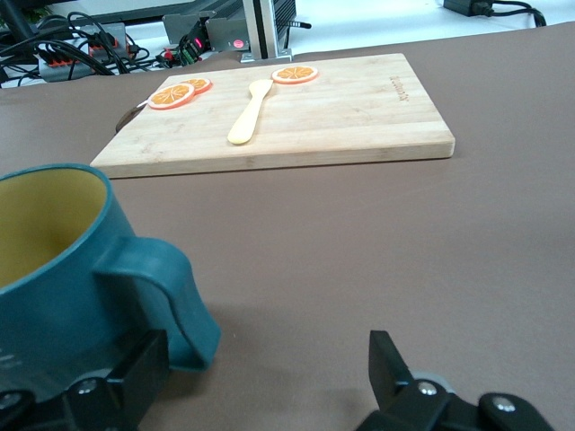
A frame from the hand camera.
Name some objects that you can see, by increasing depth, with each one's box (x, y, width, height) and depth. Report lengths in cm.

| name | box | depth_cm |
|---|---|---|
| blue mug | [0, 164, 220, 236] | 11.9 |
| wooden spoon | [227, 79, 46, 66] | 32.8 |
| wooden cutting board | [92, 54, 363, 124] | 34.7 |
| orange slice | [147, 83, 48, 27] | 41.7 |
| orange slice | [271, 66, 47, 18] | 43.5 |
| orange slice | [183, 78, 30, 16] | 44.0 |

